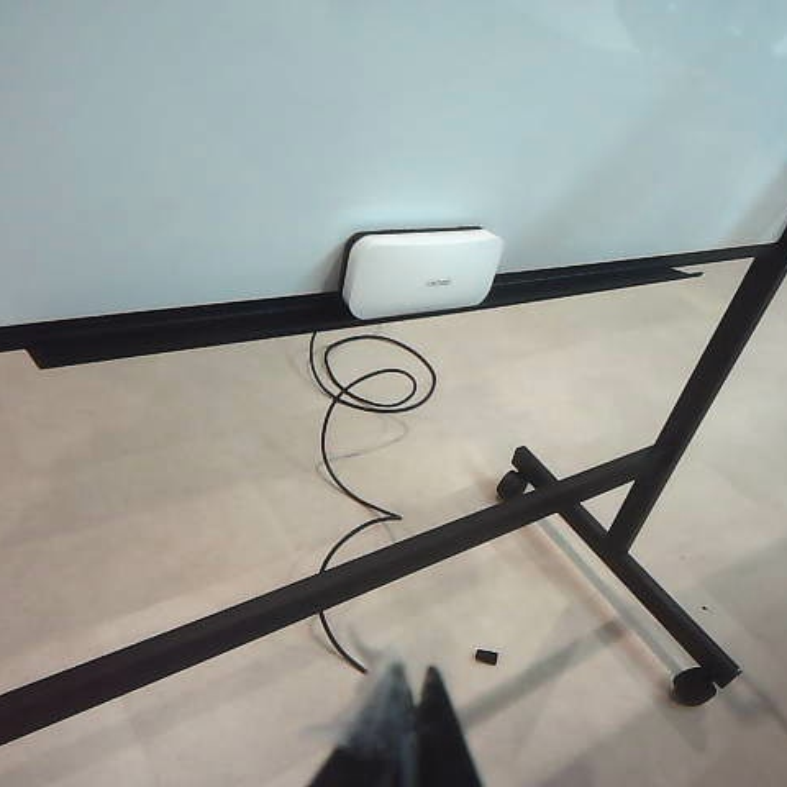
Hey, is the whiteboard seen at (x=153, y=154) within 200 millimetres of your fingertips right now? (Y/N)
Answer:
N.
